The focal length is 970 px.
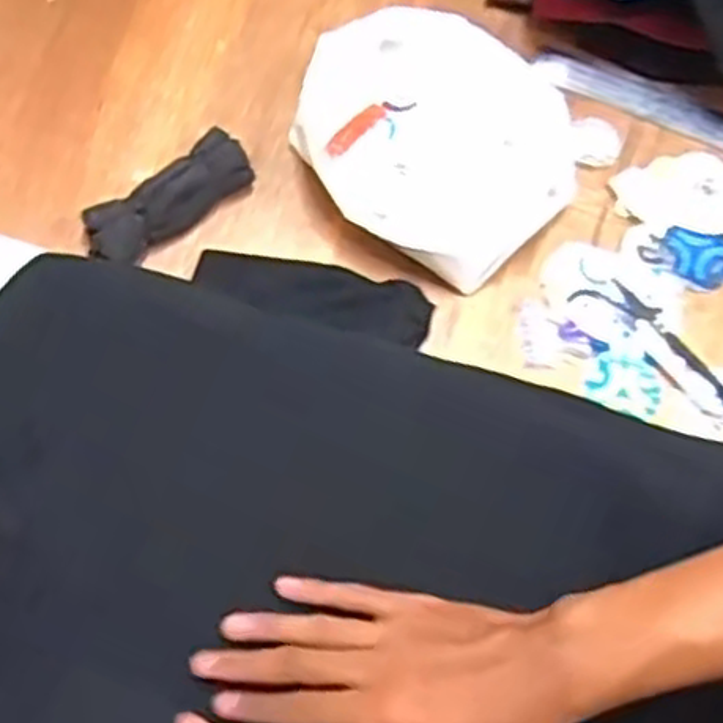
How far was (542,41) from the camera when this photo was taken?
77.8 centimetres

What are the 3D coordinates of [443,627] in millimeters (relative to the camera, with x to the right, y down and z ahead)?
(42, 138, 499)

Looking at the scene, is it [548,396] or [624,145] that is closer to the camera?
[548,396]

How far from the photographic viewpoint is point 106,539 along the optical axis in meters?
0.538

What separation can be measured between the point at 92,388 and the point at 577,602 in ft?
0.982

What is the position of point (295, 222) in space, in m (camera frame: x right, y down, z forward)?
(-0.049, -0.099, 0.718)

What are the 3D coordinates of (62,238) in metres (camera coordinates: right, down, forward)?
(-0.220, -0.089, 0.712)

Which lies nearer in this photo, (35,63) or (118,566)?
(118,566)

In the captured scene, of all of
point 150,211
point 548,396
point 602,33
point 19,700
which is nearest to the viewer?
point 19,700

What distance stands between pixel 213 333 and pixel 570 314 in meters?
0.267

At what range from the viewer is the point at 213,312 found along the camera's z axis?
0.613 m

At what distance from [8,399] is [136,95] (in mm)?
295

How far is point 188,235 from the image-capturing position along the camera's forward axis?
28.12 inches

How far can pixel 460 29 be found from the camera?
2.360 ft

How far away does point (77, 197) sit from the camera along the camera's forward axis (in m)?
0.720

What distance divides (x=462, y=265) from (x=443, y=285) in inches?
0.84

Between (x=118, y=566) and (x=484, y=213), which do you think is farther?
(x=484, y=213)

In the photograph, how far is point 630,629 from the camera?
457 mm

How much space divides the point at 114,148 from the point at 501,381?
1.145ft

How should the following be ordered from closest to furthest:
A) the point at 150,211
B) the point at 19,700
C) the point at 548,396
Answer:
the point at 19,700 < the point at 548,396 < the point at 150,211

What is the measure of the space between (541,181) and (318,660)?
398 mm

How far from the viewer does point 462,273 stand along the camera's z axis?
28.02 inches

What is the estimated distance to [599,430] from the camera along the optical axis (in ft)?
1.911
